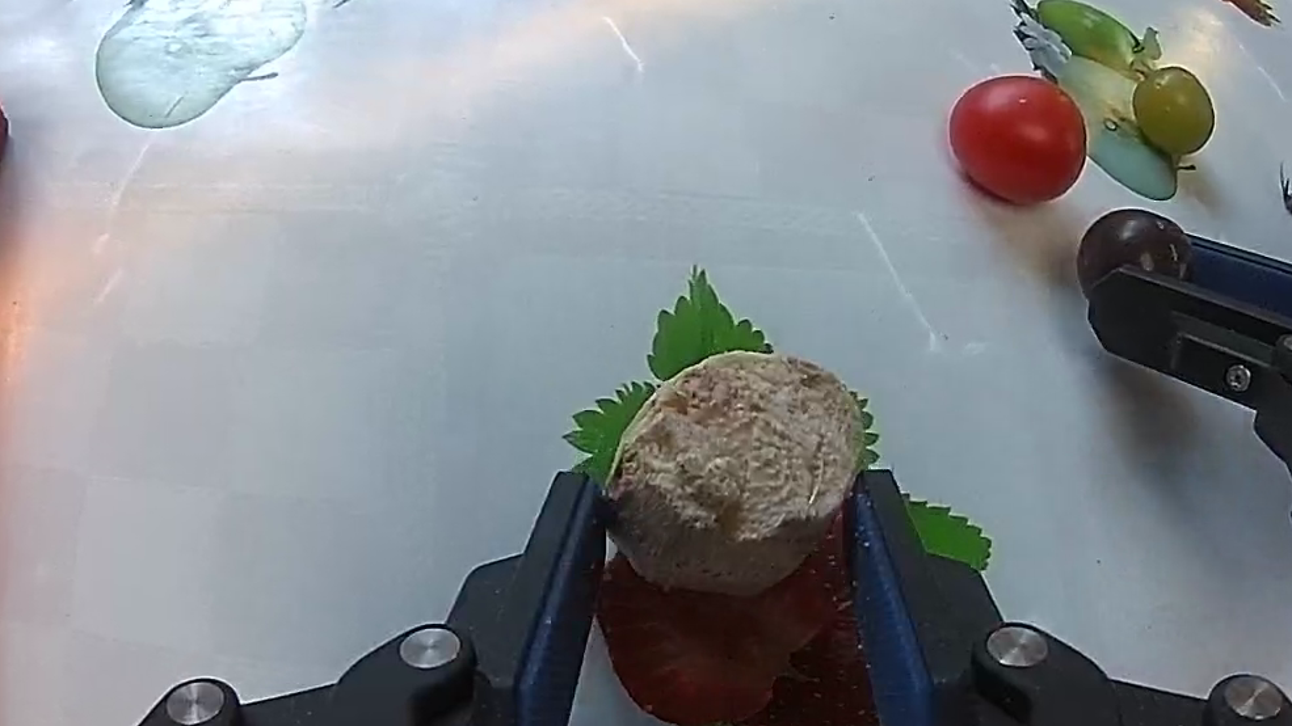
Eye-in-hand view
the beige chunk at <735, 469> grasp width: 3.5 centimetres.
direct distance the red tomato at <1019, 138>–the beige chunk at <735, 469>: 11.2 centimetres.
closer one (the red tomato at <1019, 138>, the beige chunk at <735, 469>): The beige chunk.
